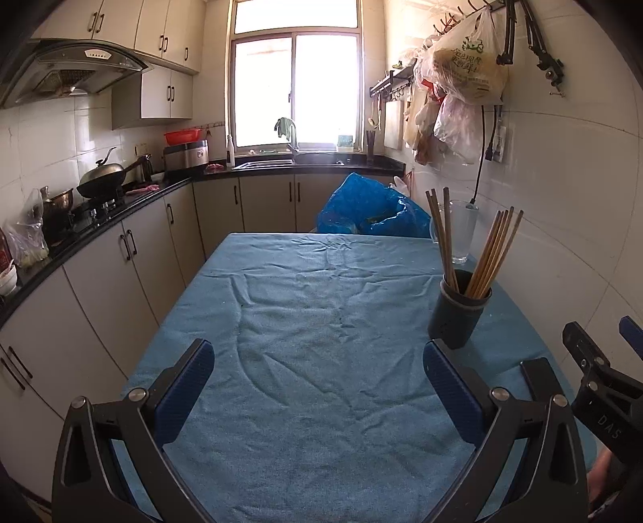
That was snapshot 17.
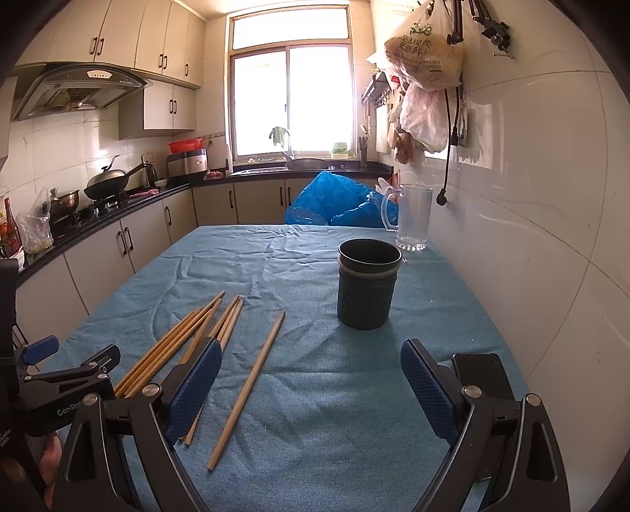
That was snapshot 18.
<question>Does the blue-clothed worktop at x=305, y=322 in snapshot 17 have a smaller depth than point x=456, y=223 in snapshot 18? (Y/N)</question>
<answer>Y.</answer>
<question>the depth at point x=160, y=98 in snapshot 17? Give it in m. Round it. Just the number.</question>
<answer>1.17</answer>
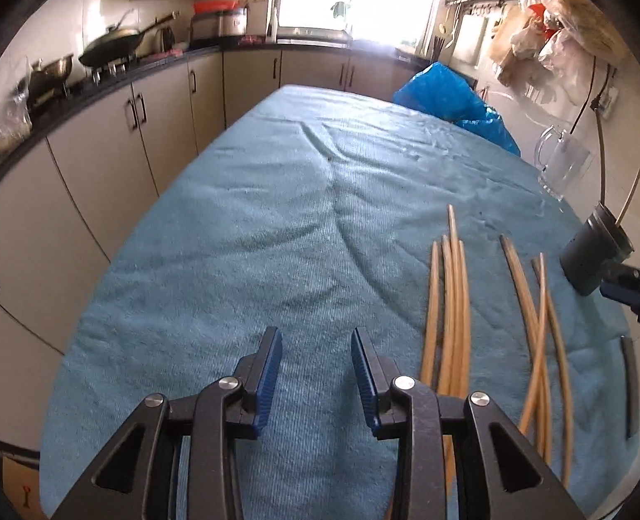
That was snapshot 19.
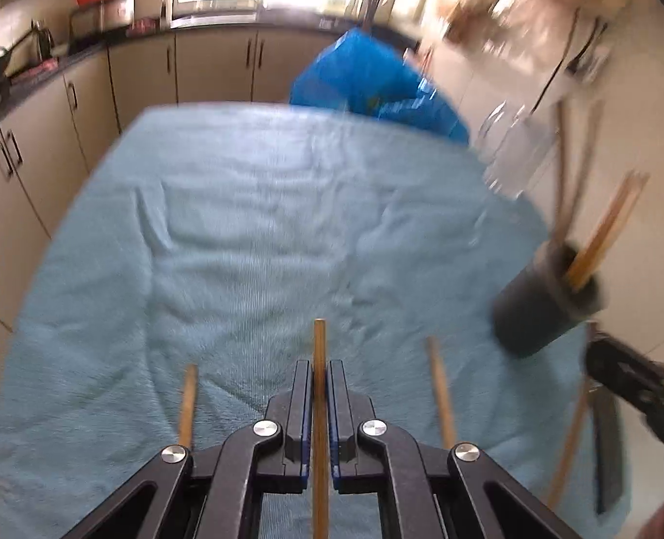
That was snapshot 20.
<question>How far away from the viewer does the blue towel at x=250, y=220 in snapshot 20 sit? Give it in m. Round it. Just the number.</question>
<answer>0.27</answer>
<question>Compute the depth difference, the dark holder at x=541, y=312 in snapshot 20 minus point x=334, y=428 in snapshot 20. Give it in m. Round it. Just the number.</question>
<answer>0.13</answer>
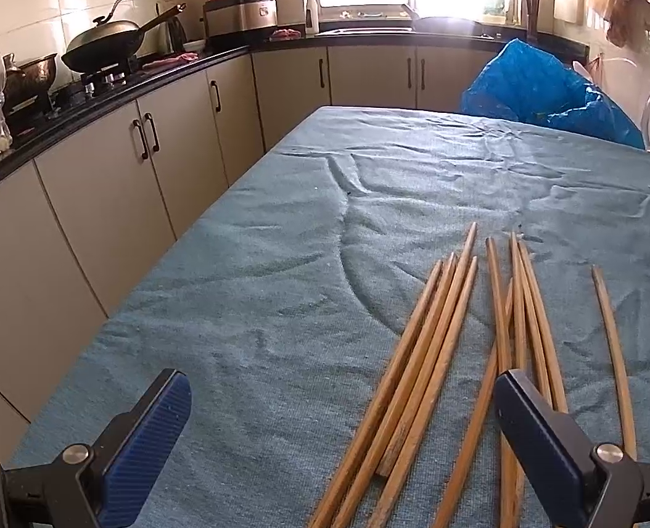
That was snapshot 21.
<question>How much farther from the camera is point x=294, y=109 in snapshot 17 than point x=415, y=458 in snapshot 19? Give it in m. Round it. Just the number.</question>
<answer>1.75</answer>
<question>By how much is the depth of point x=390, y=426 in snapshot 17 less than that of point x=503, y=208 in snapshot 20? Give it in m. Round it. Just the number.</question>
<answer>0.18</answer>
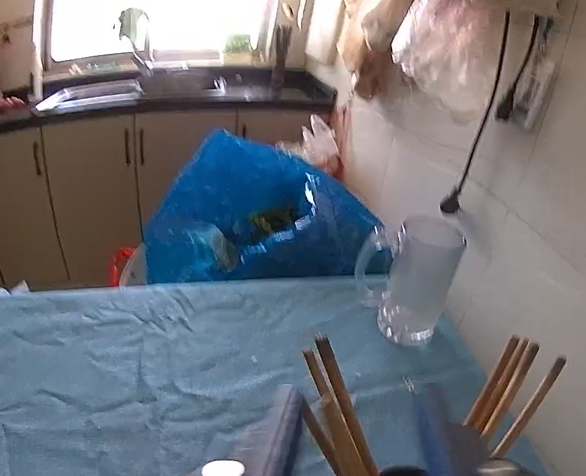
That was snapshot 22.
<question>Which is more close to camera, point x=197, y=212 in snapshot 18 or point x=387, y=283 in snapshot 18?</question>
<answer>point x=387, y=283 in snapshot 18</answer>
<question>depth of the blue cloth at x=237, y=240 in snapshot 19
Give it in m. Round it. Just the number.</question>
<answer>0.16</answer>
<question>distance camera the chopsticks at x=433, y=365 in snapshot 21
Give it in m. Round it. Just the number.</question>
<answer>0.21</answer>
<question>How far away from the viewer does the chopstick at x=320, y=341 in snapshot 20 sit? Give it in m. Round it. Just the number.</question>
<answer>0.13</answer>
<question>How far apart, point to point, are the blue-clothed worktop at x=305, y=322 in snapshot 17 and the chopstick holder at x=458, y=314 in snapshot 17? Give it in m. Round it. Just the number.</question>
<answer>0.24</answer>
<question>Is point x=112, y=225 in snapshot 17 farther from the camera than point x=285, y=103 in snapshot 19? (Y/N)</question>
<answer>Y.</answer>
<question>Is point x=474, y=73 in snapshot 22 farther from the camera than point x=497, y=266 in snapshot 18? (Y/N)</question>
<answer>Y.</answer>
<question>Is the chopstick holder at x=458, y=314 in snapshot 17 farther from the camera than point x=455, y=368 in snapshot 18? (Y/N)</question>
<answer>Y.</answer>
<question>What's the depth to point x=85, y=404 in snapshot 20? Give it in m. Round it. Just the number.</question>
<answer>0.14</answer>
